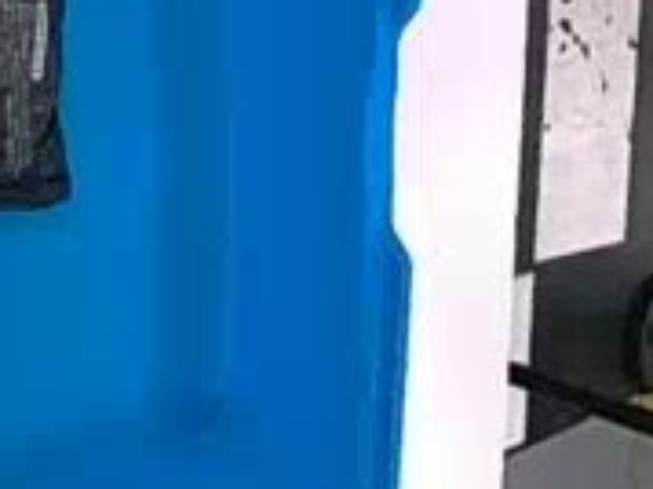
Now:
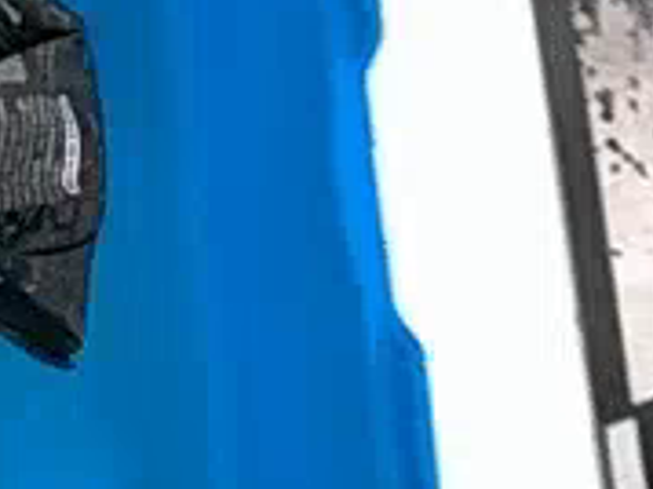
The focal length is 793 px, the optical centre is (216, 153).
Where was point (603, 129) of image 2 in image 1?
[560, 9]
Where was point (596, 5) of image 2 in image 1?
out of view
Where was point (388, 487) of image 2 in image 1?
[368, 358]
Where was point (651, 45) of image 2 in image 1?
out of view
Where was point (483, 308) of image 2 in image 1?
[444, 209]
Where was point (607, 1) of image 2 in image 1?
out of view
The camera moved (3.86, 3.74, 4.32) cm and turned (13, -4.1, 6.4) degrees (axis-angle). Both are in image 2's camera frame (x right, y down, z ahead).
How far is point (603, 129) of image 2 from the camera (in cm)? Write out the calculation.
Same point in image 1: (560, 9)
Lens distortion: small
Corrected for the turn = (560, 9) rotated by (-13, 4.1, -6.4) degrees = (613, 147)
Disparity in y = 147 - 129 = 18 px
Pixels from centre = 147 - 153 = -6 px
Depth = (focal length · move down - pixels from centre · move ahead) / disparity = (793 · 3.74 - (-6) · 4.32) / 18 = (2965.82 - (-25.92)) / 18 = 2991.74 / 18 = 166.2 cm
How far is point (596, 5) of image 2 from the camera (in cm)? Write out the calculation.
Same point in image 1: out of view, so can't triangulate
Depth by eye ≈ 174.3 cm
